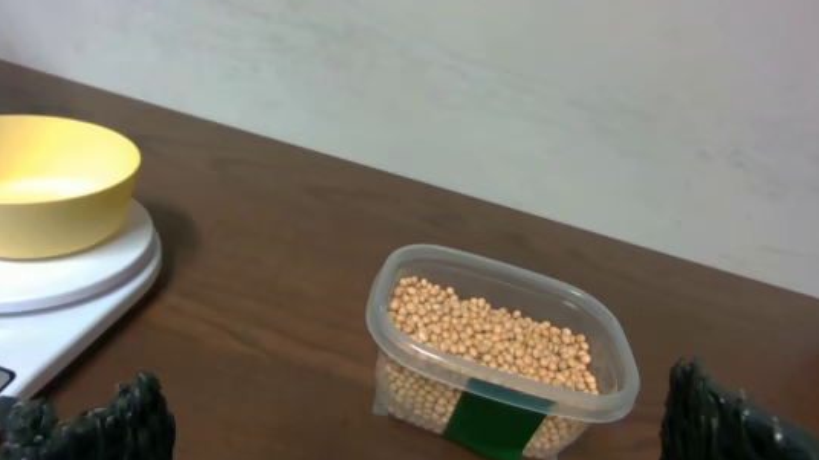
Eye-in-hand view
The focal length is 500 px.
**what side of the gripper is the bowl at (31, 174) on, horizontally speaking, in this image?**
left

**The bowl at (31, 174) is the goal: which vertical direction on screen gets the scale at (17, 312) there?**
up

**Does the scale at (17, 312) have to be pushed rightward to align with the gripper, assuming the gripper remains in place?**
yes

